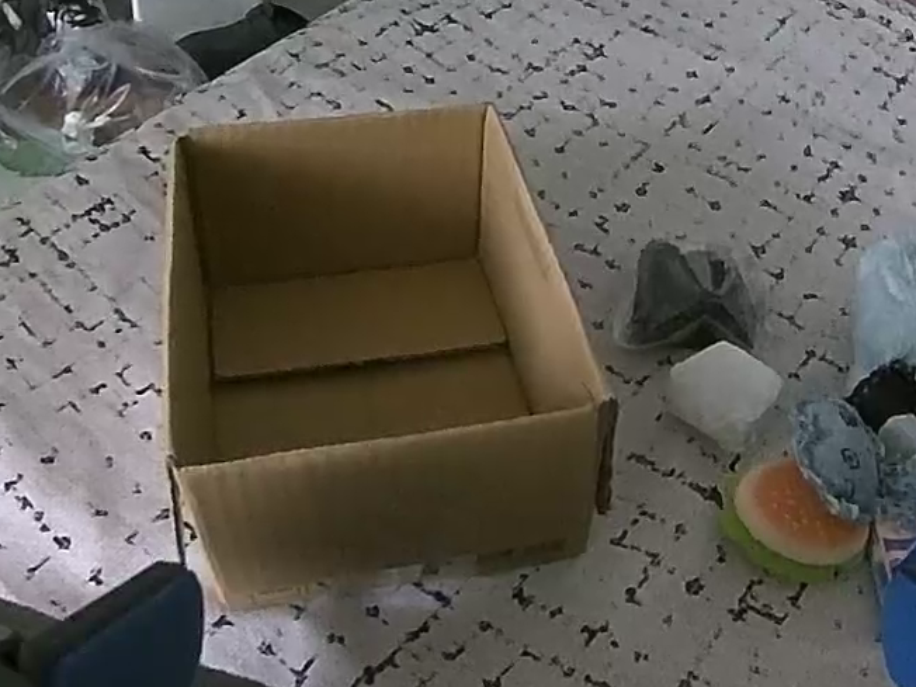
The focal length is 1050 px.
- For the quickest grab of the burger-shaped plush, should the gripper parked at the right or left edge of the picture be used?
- right
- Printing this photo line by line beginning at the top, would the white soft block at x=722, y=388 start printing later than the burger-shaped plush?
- no
